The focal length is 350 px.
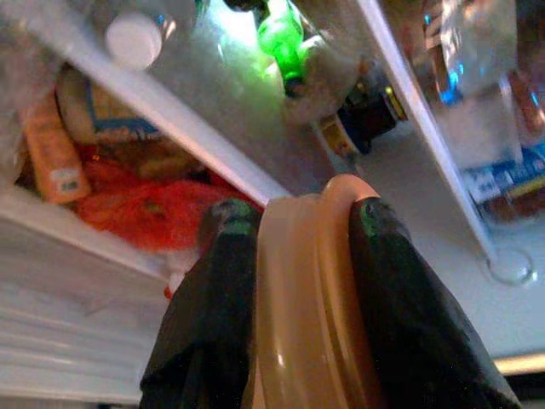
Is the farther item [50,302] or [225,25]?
[50,302]

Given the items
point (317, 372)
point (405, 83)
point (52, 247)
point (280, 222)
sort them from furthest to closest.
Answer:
point (52, 247) > point (405, 83) > point (280, 222) > point (317, 372)

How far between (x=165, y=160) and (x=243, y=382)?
0.37 meters

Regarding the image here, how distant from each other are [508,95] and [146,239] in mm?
367

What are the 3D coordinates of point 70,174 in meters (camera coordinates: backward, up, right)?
(-0.348, 0.029, -0.205)

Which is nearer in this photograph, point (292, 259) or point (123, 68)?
point (292, 259)

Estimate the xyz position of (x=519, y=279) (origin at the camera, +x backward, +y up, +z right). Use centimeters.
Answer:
(-39.8, -8.9, 28.7)

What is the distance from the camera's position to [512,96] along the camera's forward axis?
241mm

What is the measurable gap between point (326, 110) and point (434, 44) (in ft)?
0.95

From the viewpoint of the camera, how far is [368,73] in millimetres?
501

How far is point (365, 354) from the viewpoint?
0.218ft

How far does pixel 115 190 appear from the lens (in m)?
0.39

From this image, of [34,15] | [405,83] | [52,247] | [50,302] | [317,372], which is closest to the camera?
[317,372]

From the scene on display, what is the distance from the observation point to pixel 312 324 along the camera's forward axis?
0.07 metres

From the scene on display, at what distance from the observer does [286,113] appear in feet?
1.51

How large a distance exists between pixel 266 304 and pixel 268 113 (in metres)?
0.37

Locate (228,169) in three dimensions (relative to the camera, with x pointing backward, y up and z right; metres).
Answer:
(-0.298, 0.028, -0.039)

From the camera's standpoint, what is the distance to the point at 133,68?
0.734 ft

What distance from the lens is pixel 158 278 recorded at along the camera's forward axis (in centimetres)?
43.8

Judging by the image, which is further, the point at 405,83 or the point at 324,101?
the point at 324,101

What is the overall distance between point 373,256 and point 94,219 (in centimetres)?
38.2

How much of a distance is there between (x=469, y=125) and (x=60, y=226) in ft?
1.33

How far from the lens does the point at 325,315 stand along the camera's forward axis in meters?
0.07
